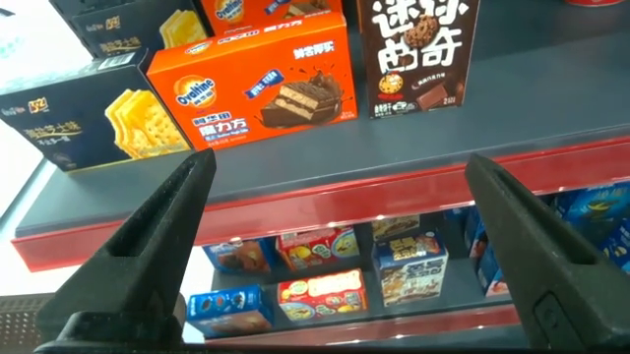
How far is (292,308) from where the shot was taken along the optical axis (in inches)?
22.65

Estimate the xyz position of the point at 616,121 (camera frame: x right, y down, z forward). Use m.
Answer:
(0.254, -0.051, 0.267)

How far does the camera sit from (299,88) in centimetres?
29.5

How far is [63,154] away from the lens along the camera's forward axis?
356 millimetres

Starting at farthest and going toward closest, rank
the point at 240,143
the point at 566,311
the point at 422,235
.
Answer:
the point at 422,235 > the point at 240,143 > the point at 566,311

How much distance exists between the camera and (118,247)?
0.081m

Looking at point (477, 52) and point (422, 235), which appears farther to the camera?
point (422, 235)

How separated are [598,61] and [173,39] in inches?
19.61

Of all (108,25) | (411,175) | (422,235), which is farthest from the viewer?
(422,235)

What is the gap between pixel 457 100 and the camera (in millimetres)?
311

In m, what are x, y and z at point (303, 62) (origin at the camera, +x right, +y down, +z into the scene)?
(-0.009, -0.103, 0.276)

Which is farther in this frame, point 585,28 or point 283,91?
point 585,28

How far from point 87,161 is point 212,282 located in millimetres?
416

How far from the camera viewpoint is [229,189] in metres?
0.302

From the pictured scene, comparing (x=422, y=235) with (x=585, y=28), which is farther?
(x=422, y=235)

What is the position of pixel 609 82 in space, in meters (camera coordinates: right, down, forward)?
(0.279, -0.095, 0.299)

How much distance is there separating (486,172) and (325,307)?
0.522 meters

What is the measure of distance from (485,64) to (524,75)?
41mm

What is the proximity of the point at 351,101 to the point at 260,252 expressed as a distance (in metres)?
0.428

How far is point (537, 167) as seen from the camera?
10.54 inches

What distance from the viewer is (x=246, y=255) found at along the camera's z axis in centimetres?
66.2

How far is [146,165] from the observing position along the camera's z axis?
35.6 centimetres

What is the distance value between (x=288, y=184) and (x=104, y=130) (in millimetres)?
208
